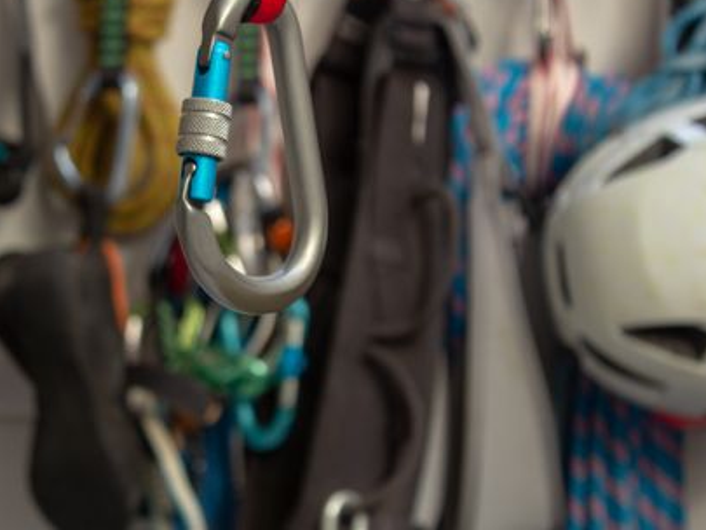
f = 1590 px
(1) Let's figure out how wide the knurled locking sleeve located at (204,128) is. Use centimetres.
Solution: 1.6 centimetres
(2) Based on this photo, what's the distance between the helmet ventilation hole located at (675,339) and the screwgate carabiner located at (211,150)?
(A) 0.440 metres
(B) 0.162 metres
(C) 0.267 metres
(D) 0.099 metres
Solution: (A) 0.440 metres
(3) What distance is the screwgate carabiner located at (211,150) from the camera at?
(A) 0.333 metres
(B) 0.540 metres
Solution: (B) 0.540 metres
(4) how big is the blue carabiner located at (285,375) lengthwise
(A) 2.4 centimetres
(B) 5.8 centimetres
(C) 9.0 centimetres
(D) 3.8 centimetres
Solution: (C) 9.0 centimetres
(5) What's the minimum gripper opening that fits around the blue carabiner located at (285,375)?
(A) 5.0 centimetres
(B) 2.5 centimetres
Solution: (A) 5.0 centimetres
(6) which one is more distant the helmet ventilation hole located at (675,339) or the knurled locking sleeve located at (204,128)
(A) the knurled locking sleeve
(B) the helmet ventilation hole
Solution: (B) the helmet ventilation hole
